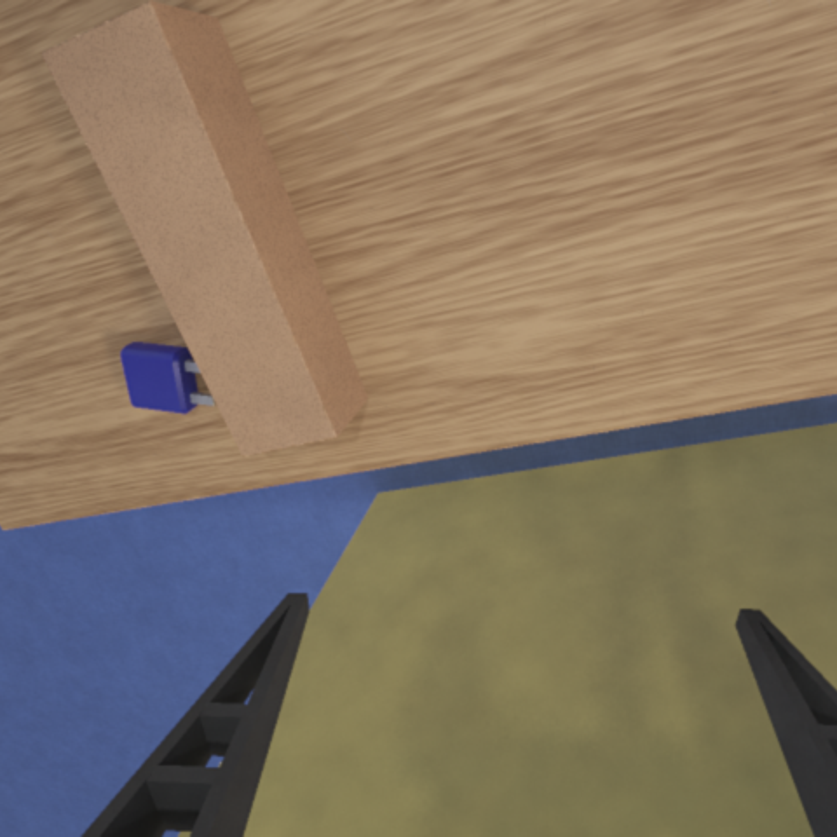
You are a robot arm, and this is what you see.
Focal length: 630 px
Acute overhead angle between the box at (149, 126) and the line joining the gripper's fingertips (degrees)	71°
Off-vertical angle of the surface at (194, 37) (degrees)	0°
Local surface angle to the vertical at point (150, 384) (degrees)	90°
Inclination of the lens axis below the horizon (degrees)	60°
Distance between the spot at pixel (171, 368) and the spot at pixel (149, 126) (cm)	15 cm
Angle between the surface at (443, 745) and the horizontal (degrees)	90°
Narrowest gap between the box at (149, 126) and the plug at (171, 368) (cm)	3 cm
